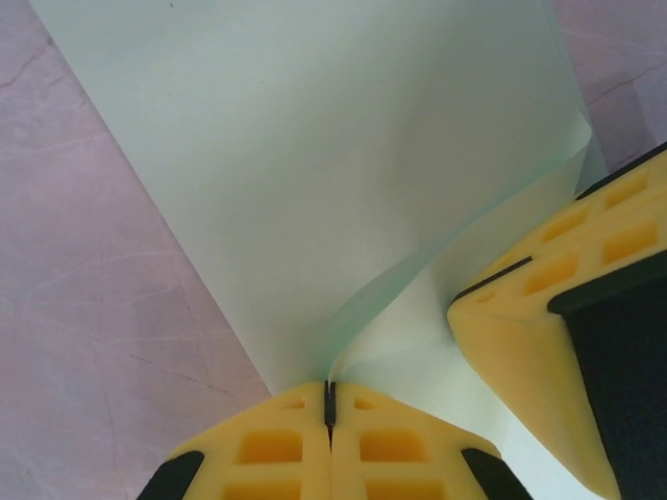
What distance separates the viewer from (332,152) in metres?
0.09

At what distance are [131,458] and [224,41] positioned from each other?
0.09 metres

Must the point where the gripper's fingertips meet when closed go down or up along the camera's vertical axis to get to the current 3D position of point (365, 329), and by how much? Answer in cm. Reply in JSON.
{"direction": "up", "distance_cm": 1.8}

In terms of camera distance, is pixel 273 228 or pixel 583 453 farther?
pixel 273 228

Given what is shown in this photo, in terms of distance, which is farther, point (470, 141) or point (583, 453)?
point (470, 141)

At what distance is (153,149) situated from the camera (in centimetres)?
8.0

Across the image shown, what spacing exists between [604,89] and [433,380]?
7.9 centimetres

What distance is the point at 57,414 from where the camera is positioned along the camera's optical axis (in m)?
0.09

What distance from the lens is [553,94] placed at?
9.2 cm

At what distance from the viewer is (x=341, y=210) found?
8.7cm

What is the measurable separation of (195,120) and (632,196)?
83 millimetres

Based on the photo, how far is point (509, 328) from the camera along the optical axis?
6.6 centimetres

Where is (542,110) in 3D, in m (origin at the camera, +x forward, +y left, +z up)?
(0.092, -0.049, 0.032)

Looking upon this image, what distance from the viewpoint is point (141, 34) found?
2.99 inches

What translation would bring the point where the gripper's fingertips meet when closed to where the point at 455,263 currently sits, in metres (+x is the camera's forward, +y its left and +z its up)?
(0.001, -0.029, 0.033)

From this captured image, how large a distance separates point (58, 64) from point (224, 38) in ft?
0.10

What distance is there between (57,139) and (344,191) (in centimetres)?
5.6

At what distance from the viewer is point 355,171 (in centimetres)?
8.7

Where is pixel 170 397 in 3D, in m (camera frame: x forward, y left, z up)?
(0.088, 0.034, -0.032)

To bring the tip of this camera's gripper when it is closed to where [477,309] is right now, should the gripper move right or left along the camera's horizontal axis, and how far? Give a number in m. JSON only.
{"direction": "right", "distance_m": 0.028}

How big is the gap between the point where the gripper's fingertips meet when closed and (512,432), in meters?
0.05

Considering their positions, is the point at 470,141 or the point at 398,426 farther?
the point at 470,141

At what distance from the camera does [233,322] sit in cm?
8.8

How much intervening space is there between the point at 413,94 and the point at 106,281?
74 mm

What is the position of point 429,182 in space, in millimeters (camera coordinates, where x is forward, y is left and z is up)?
(90, -22, 15)
